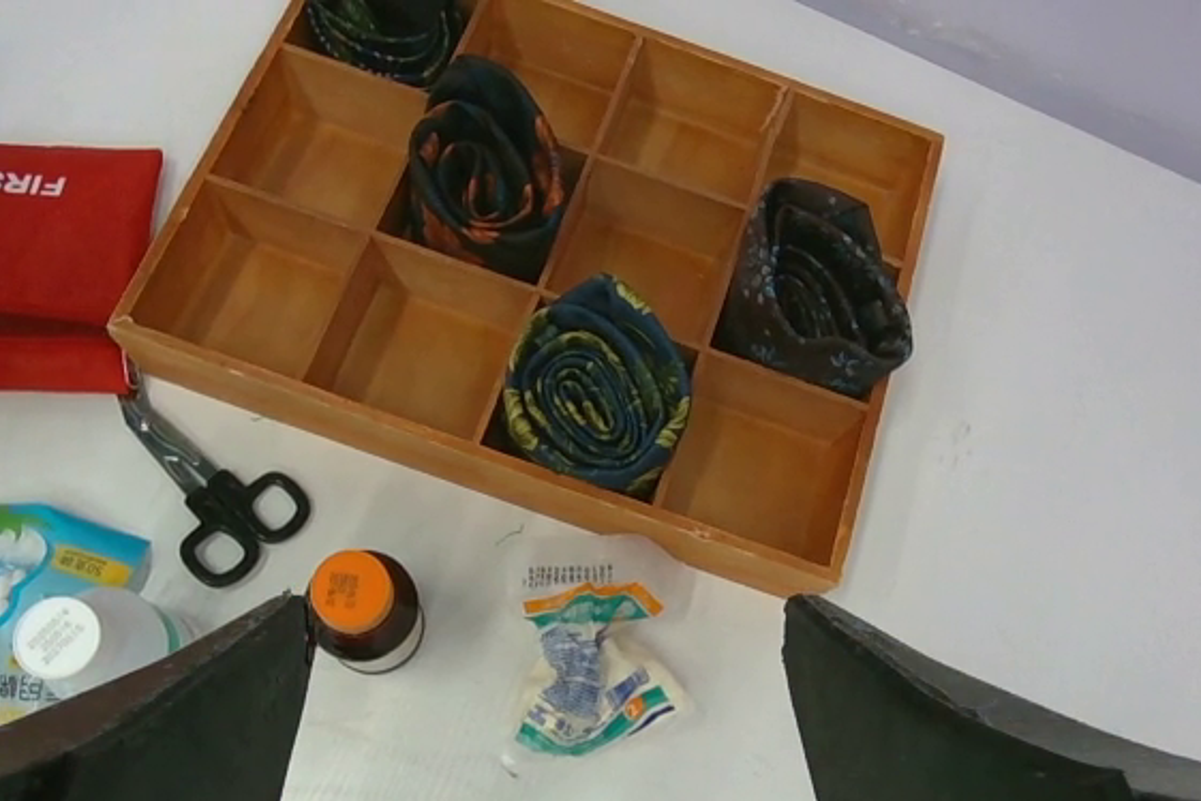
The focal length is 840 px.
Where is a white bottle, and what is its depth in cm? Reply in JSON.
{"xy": [82, 641], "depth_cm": 28.1}
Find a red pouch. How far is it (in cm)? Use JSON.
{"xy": [11, 247], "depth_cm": 39.3}
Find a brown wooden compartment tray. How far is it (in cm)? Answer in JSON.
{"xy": [279, 298], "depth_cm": 42.5}
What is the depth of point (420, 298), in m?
0.428
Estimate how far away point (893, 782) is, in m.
0.103
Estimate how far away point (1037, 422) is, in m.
0.455
